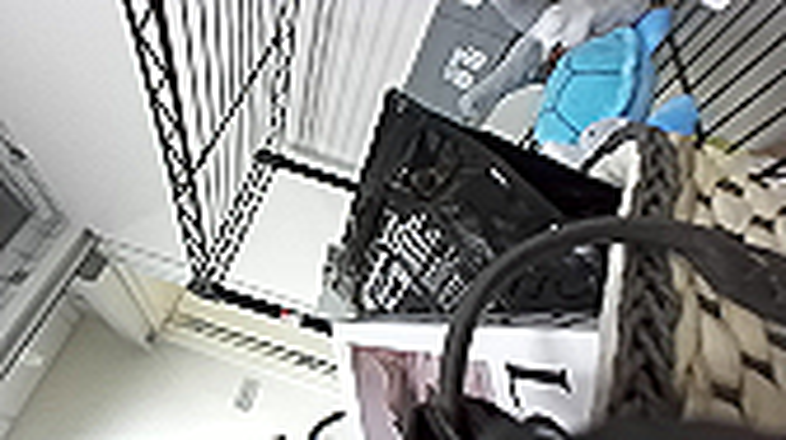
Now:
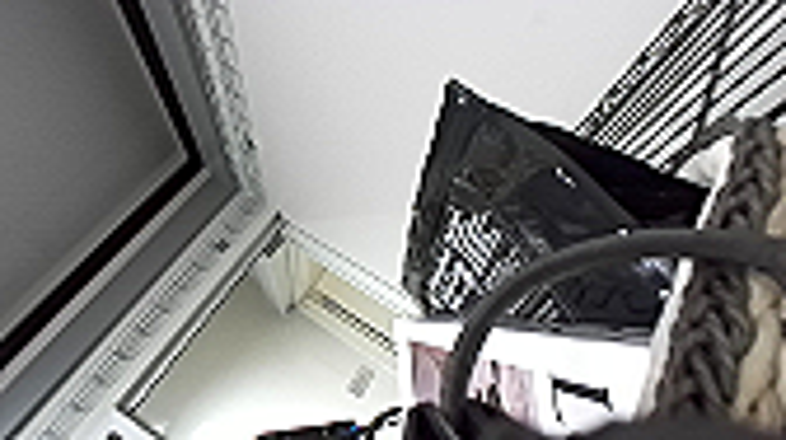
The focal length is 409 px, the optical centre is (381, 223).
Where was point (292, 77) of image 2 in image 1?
[20, 59]
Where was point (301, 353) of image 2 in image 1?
[176, 384]
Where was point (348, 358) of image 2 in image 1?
[236, 375]
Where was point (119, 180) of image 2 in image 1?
out of view
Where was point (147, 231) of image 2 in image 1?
out of view
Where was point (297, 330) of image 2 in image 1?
[166, 361]
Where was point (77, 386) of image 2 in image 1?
out of view
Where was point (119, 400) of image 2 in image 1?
out of view
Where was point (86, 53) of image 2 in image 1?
out of view
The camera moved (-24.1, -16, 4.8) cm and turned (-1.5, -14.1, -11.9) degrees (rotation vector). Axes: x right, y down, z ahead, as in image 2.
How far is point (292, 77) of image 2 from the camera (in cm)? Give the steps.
Same point in image 1: (20, 59)
Lens distortion: small
Without the rotation = (20, 59) rotated by (1.5, 14.1, 11.9) degrees = (200, 20)
Shift in x = 200 − 292 = -92 px
Pixels from centre = 200 − 381 = -181 px
Depth = (focal length × move right − pixels from centre × move ahead) ÷ shift = (409 × (-24.1) − (-181) × 4.8) ÷ (-92) = (-9856.9 − (-868.8)) ÷ (-92) = -8988.1 ÷ (-92) = 97.7 cm
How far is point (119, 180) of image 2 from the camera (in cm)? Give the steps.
Same point in image 1: out of view, so can't triangulate
Estimated depth ≈ 147.2 cm
